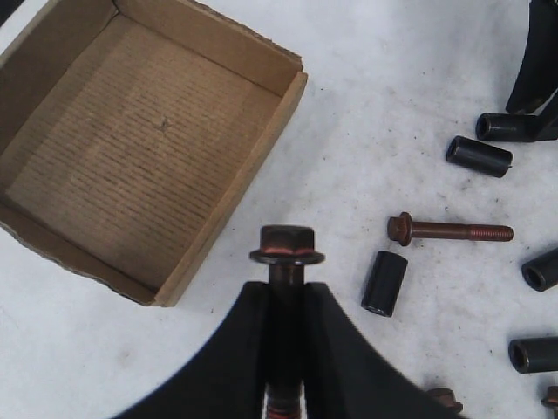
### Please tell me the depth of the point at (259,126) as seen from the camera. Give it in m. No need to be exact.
0.28

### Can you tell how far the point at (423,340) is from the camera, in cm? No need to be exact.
24

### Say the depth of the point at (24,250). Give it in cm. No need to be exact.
25

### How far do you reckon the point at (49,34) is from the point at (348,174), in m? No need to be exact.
0.20

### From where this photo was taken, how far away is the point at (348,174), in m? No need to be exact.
0.27

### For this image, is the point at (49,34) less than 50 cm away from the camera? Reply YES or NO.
YES

